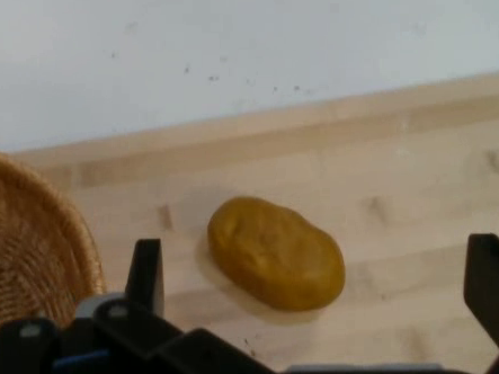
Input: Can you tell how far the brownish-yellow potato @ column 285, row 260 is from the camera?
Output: The distance from the camera to the brownish-yellow potato @ column 285, row 260 is 41.9 centimeters.
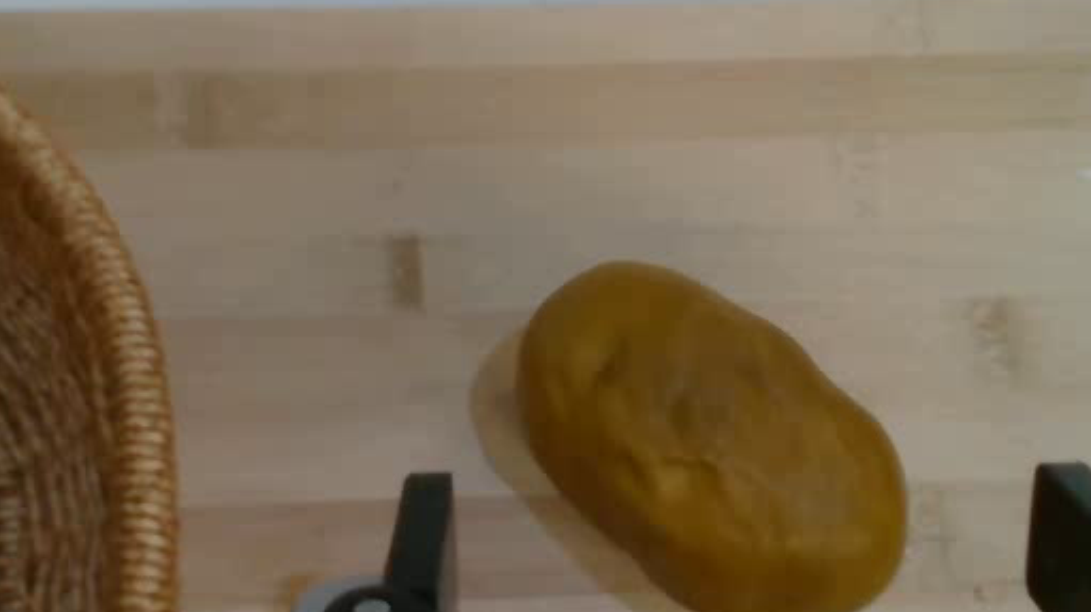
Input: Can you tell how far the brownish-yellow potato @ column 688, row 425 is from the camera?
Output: The distance from the camera to the brownish-yellow potato @ column 688, row 425 is 26.2 centimeters.
